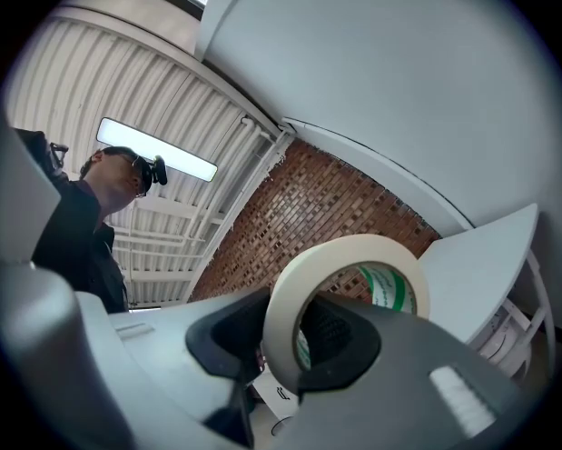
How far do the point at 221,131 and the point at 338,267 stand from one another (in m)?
1.993

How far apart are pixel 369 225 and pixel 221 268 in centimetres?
207.4

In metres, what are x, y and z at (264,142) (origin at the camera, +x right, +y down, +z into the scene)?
(-0.251, -1.229, 1.857)

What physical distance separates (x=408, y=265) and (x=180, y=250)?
3093mm

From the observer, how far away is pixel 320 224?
1.188 metres

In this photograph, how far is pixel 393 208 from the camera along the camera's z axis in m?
0.843

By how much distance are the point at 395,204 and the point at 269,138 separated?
1.441 m

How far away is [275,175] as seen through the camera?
163.7 cm

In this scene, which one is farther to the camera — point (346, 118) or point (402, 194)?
point (402, 194)

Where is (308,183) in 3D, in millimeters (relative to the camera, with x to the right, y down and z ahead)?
(274, -423, 1336)

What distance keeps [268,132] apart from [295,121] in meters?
0.695

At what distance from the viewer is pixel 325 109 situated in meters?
0.614

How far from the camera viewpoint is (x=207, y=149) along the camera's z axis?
1.523 metres

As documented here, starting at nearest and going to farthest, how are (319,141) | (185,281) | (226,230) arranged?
1. (319,141)
2. (226,230)
3. (185,281)

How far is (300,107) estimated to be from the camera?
0.782m

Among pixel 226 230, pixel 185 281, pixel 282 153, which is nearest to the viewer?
pixel 282 153

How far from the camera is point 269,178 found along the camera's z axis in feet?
5.559

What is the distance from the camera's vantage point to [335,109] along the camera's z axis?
55.5 centimetres

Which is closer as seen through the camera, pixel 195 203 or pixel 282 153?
pixel 282 153

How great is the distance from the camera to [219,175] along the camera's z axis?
1.563 metres

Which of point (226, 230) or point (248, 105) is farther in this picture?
point (226, 230)

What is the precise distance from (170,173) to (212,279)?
176.0 cm

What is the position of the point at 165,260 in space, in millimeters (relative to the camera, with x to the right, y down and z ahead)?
(-2341, 726, 2302)
